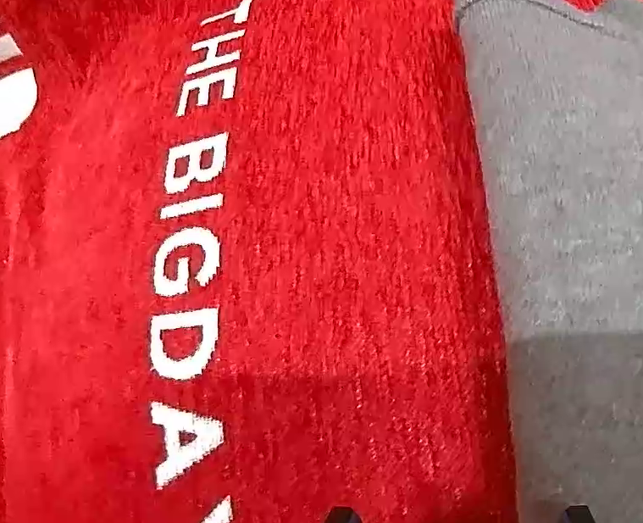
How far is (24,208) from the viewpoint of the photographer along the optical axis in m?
0.305

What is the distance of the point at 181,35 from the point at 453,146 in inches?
7.67

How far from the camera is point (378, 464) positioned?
166mm

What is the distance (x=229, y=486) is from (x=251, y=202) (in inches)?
4.49

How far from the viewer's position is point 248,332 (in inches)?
7.83

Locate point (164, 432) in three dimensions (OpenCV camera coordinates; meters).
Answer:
(-0.066, 0.064, 0.197)

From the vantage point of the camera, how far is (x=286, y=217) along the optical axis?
0.700 feet

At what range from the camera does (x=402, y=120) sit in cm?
21.7

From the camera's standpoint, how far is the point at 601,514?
10.3 cm

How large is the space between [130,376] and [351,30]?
0.192 m

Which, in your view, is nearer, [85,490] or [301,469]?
[301,469]

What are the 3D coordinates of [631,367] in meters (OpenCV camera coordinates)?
(0.076, 0.024, 0.111)

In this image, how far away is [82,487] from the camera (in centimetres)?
20.8

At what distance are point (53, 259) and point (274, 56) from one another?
6.18 inches

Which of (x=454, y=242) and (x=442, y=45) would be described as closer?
(x=454, y=242)

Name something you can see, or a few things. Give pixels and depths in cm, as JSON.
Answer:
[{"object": "red blanket", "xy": [329, 230], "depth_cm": 20.5}]

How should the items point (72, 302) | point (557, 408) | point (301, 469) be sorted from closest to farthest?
point (557, 408) → point (301, 469) → point (72, 302)

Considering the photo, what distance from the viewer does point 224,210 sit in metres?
0.226
